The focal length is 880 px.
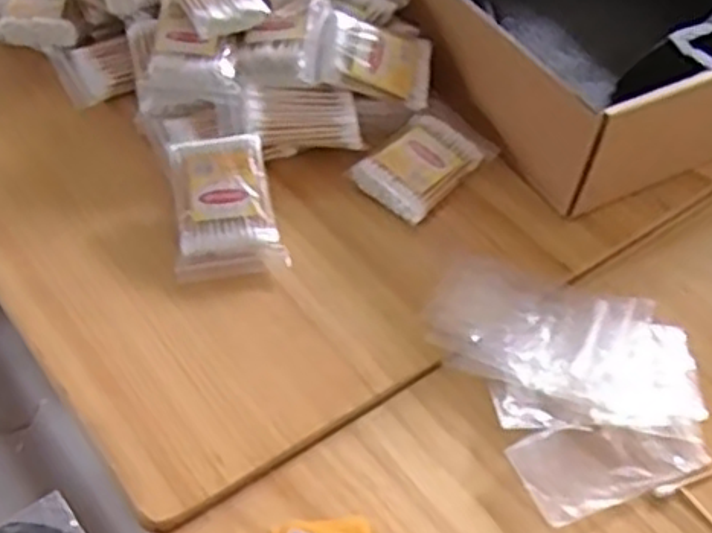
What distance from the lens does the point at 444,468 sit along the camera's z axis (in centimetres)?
45.8

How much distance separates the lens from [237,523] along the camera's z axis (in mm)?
424

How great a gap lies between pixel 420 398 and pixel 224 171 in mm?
182

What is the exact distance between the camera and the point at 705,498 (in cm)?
45.8

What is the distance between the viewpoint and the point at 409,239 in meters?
0.551

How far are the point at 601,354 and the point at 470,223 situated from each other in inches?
4.81

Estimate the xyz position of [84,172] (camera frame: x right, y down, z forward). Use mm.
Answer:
(-180, -62, 568)

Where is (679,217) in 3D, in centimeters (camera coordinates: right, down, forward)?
(20.6, -3.1, 59.0)

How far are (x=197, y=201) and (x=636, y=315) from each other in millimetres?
264

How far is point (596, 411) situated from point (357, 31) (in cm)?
29.3

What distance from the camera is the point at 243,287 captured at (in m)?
0.512

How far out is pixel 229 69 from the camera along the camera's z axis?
0.583m

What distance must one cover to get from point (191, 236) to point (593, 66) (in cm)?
33.2

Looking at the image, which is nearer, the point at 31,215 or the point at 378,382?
the point at 378,382

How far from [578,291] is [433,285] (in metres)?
0.087

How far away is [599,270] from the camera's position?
55.2 cm

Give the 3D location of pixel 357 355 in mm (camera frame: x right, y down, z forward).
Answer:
(0, 50, 487)

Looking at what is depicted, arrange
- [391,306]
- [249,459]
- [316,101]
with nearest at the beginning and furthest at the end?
[249,459] < [391,306] < [316,101]

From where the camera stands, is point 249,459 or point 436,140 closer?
point 249,459

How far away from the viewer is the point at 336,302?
510 mm

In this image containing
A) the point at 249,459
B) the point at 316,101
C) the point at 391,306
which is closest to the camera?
the point at 249,459

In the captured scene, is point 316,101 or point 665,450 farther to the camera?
point 316,101

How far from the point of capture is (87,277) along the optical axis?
0.508 m
